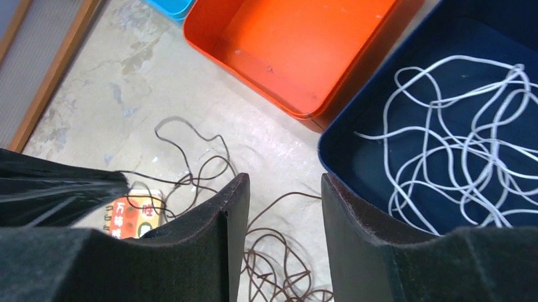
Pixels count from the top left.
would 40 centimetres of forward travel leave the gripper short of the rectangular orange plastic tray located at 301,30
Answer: no
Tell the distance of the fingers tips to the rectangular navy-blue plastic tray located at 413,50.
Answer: That's about 17.8 centimetres.
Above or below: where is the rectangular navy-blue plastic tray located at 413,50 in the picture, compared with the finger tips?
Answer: In the picture, the rectangular navy-blue plastic tray located at 413,50 is above the finger tips.
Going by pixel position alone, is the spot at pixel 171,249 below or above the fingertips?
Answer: In the image, the spot at pixel 171,249 is below the fingertips.
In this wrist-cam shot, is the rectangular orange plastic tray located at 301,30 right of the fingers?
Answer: yes
